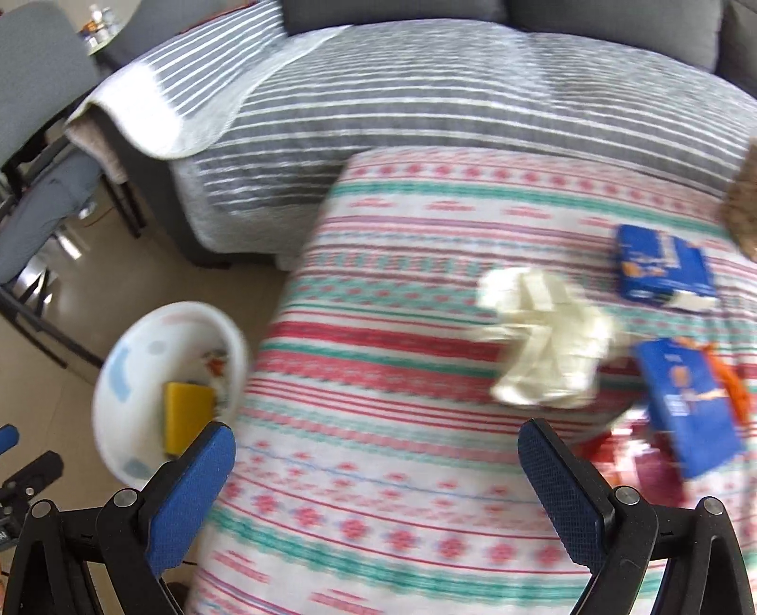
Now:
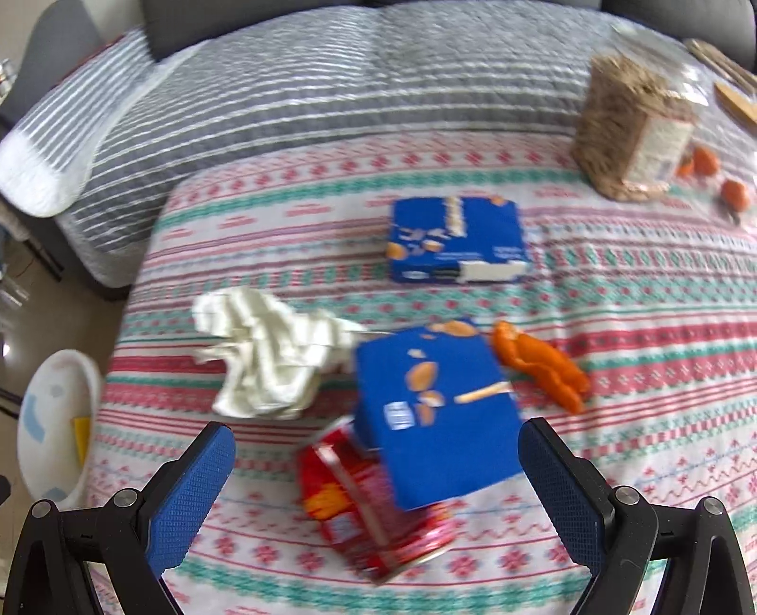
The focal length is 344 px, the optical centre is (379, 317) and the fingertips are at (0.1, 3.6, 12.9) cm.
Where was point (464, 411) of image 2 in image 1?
[706, 407]
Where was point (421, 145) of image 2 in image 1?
[616, 179]
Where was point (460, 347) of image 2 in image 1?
[695, 357]
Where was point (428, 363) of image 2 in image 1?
[684, 367]
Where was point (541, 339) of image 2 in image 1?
[721, 363]
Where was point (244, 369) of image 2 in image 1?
[535, 354]
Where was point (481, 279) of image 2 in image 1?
[681, 307]
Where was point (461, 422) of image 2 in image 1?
[704, 415]
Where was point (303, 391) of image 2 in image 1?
[590, 381]
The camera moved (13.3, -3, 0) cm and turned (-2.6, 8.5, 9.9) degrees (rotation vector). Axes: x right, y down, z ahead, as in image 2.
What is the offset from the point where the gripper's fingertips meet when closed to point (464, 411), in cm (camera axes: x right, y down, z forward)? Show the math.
Same point in image 1: (706, 407)
Lens distortion: too large to triangulate
Depth by eye ~ 15.5 cm
Right of the camera ~ 4.0 cm
Down from the camera ~ 4.5 cm
Offset = (right, down, depth) - fingertips = (4.0, 4.5, 15.5) - (0.1, 3.6, 12.9) = (3.9, 0.9, 2.6) cm
Between the fingers? no
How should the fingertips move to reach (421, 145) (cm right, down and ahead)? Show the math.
Same point in image 1: (616, 179)
Lens distortion: too large to triangulate
Depth by eye ~ 29.4 cm
Right of the camera ~ 3.9 cm
Down from the camera ~ -16.1 cm
Offset = (right, down, depth) - fingertips = (3.9, -16.1, 29.4) - (0.1, 3.6, 12.9) = (3.8, -19.7, 16.5) cm
Between the fingers? no
